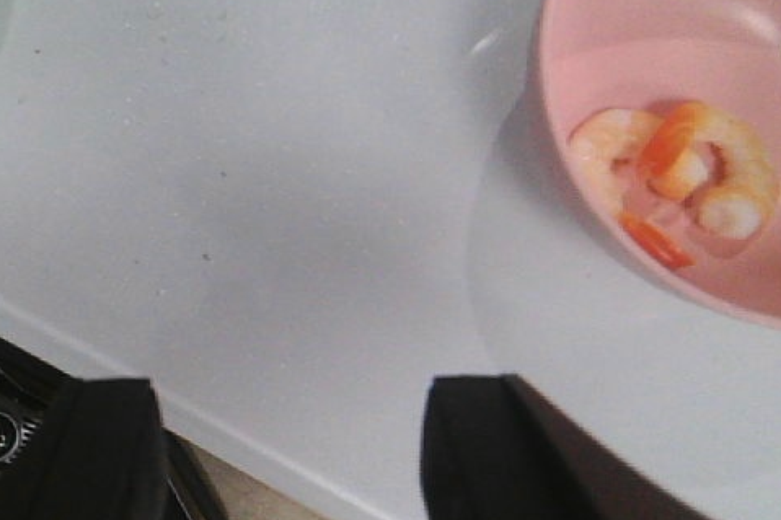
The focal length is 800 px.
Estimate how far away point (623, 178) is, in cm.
24.8
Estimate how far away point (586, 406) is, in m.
0.253
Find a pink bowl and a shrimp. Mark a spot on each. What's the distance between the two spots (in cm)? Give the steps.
Pink bowl: at (672, 4), depth ≈ 25.3 cm
Shrimp: at (732, 207), depth ≈ 23.9 cm
Difference across the image ≈ 6.5 cm
Depth difference = 25.3 - 23.9 = 1.4 cm
Distance = sqrt(difference across the image^2 + depth difference^2) = sqrt(6.5^2 + 1.4^2) = 6.6 cm
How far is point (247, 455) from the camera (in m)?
0.247
